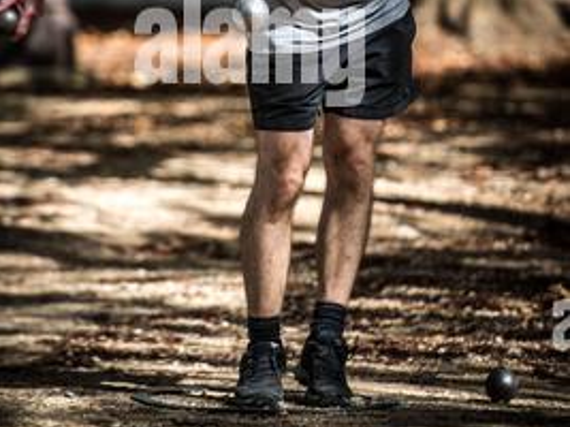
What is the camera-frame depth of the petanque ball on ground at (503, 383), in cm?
1274.6
